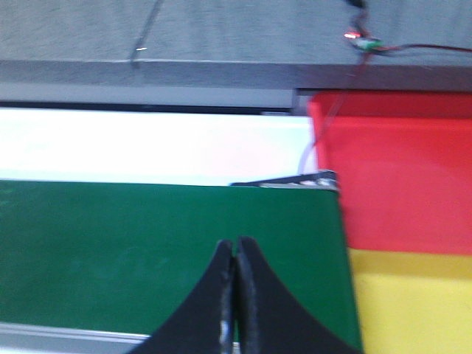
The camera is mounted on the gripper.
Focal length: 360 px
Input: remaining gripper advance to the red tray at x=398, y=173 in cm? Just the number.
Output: 33.7
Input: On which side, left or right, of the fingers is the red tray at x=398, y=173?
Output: right
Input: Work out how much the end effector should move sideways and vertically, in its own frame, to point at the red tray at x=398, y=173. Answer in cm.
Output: 20.5 to the right and 9.9 down
